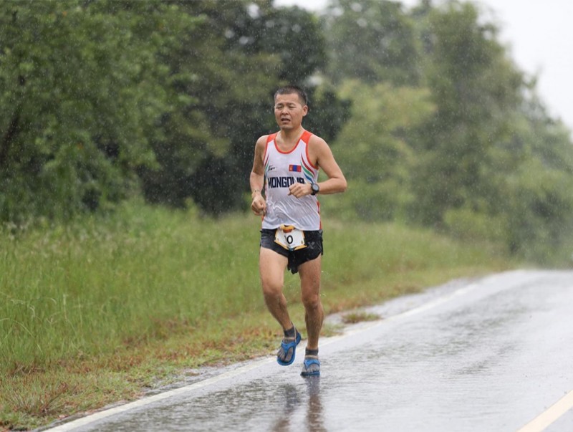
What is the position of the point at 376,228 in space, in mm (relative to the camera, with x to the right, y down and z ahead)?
(2285, 328, 56906)

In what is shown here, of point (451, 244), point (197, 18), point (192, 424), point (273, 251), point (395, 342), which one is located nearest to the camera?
point (192, 424)

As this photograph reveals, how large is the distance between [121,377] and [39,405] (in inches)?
110

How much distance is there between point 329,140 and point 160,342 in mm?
54100

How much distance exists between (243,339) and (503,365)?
4.55m

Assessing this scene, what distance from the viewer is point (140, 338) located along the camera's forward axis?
75.6ft

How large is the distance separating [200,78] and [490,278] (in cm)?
2135

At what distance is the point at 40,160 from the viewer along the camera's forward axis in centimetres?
3628

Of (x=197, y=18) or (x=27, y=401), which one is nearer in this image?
(x=27, y=401)

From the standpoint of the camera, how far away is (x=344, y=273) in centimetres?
3875

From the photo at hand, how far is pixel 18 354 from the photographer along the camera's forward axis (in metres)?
19.4

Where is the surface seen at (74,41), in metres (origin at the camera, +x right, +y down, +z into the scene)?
(-3.13, -2.58, 33.09)

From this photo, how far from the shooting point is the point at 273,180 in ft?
55.9

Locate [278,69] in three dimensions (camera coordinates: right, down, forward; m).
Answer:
(-0.23, -4.37, 67.00)

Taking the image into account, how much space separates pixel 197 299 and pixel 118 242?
97.0 inches

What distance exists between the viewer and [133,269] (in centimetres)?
2697

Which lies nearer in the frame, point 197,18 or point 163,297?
point 163,297

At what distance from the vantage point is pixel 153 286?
86.0 feet

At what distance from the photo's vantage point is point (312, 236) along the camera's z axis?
56.0ft

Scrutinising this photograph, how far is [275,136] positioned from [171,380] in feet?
6.91

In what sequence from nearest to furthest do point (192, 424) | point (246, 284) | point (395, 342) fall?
1. point (192, 424)
2. point (395, 342)
3. point (246, 284)

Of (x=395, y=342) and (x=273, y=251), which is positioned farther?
(x=395, y=342)

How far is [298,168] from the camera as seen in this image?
16875 mm
